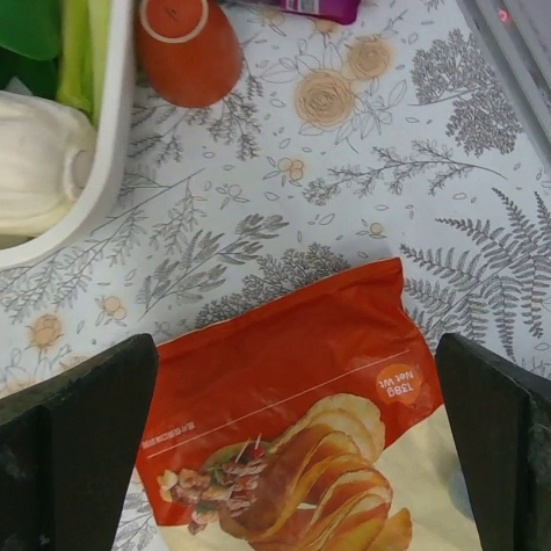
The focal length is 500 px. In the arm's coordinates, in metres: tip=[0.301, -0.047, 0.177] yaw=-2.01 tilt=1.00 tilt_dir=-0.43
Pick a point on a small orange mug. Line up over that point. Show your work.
Small orange mug: pixel (189, 51)
Where the gripper would land: (301, 347)
Offset right in the picture ≈ -0.063 m
Offset up in the picture ≈ 0.166 m
Picture right, in the arm's axes = (cos(yaw), sin(yaw)) = (cos(-2.01), sin(-2.01)) = (-0.425, -0.905)
Picture up, in the arm's axes = (-sin(yaw), cos(yaw)) = (0.905, -0.425)
Move = offset right * picture right + offset up * picture up = -0.063 * (-0.425, -0.905) + 0.166 * (0.905, -0.425) = (0.177, -0.014) m
New position = tip + move = (0.301, -0.047) + (0.177, -0.014) = (0.478, -0.061) m
Distance to move = sqrt(0.177^2 + (-0.014)^2) = 0.178 m
Lined up before moving (within 0.02 m)? 0.178 >= 0.02, so no
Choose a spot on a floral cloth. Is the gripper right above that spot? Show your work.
Floral cloth: pixel (360, 159)
Where the gripper would land: (301, 347)
Offset right in the picture ≈ 0.038 m
Offset up in the picture ≈ 0.122 m
Picture right, in the arm's axes = (cos(yaw), sin(yaw)) = (cos(-2.01), sin(-2.01)) = (-0.425, -0.905)
Picture up, in the arm's axes = (-sin(yaw), cos(yaw)) = (0.905, -0.425)
Move = offset right * picture right + offset up * picture up = 0.038 * (-0.425, -0.905) + 0.122 * (0.905, -0.425) = (0.094, -0.086) m
New position = tip + move = (0.301, -0.047) + (0.094, -0.086) = (0.395, -0.133) m
Distance to move = sqrt(0.094^2 + (-0.086)^2) = 0.127 m
Lined up (within 0.02 m)? 0.127 >= 0.02, so no
